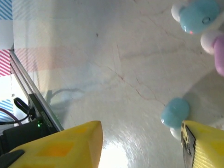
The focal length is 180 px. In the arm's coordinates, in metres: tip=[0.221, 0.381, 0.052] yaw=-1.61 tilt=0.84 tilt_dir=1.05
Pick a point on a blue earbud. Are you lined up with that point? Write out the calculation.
Blue earbud: at (175, 113)
Spot straight below the gripper: (172, 114)
Gap right in the image ≈ 0.002 m
Gap up in the image ≈ 0.001 m
Image right, in the arm's axes = (cos(yaw), sin(yaw)) = (cos(-1.61), sin(-1.61)) = (-0.039, -0.999)
Image up, in the arm's axes = (-sin(yaw), cos(yaw)) = (0.999, -0.039)
Move = gap right * image right + gap up * image up = 0.002 * (-0.039, -0.999) + 0.001 * (0.999, -0.039) = (0.001, -0.002) m
New position = tip + move = (0.221, 0.381) + (0.001, -0.002) = (0.222, 0.379) m
Length of the move = sqrt(0.001^2 + (-0.002)^2) = 0.002 m
Lined up (within 0.02 m)? 0.002 < 0.02, so yes
